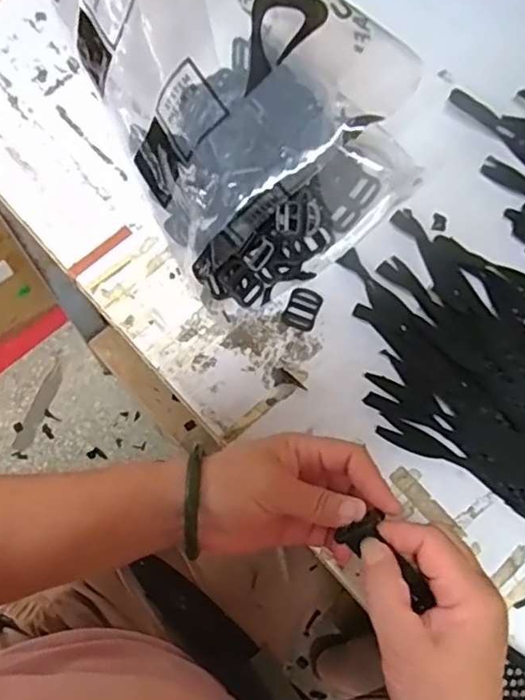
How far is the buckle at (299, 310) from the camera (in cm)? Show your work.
Endpoints: (310, 288), (293, 330)
Physical size: about 3.6 cm
Apparent size = sqrt((310 - 293)^2 + (330 - 288)^2) = 45 px
Focal length: about 610 px
Distance from the camera = focal length * physical size / apparent size = 610 * 3.6 / 45 = 48.8 cm
